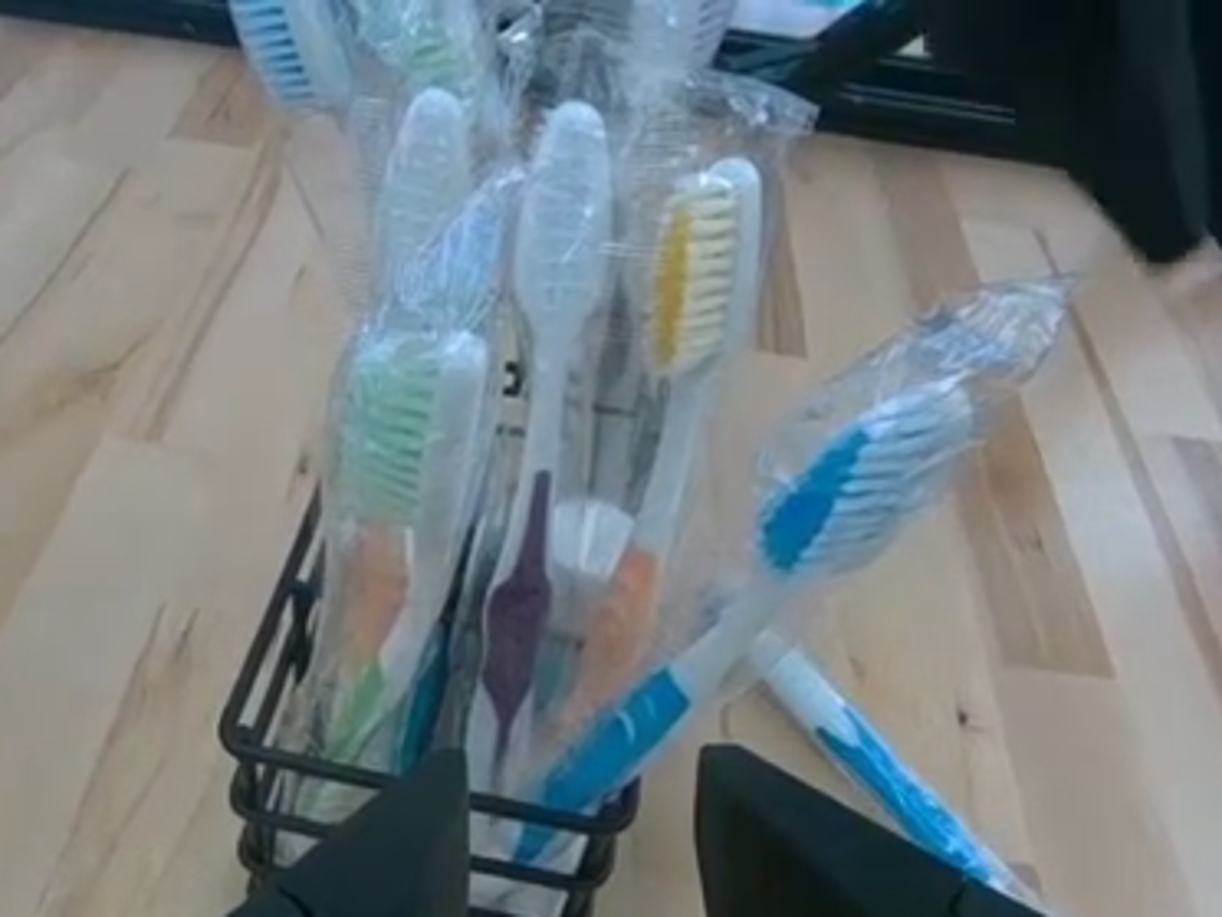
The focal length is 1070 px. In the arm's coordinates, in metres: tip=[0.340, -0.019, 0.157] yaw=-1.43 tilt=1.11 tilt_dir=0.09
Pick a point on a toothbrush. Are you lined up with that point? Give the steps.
Toothbrush: pixel (566, 208)
Spot straight below the gripper: below the picture
Offset right in the picture ≈ -0.002 m
Offset up in the picture ≈ 0.082 m
Picture right, in the arm's axes = (cos(yaw), sin(yaw)) = (cos(-1.43), sin(-1.43)) = (0.140, -0.990)
Picture up, in the arm's axes = (-sin(yaw), cos(yaw)) = (0.990, 0.140)
Move = offset right × picture right + offset up × picture up = -0.002 × (0.140, -0.990) + 0.082 × (0.990, 0.140) = (0.081, 0.013) m
Goal = tip + move = (0.340, -0.019) + (0.081, 0.013) = (0.421, -0.006) m
Length of the move = √(0.081² + 0.013²) = 0.082 m
Lined up (within 0.02 m)? 0.082 ≥ 0.02, so no
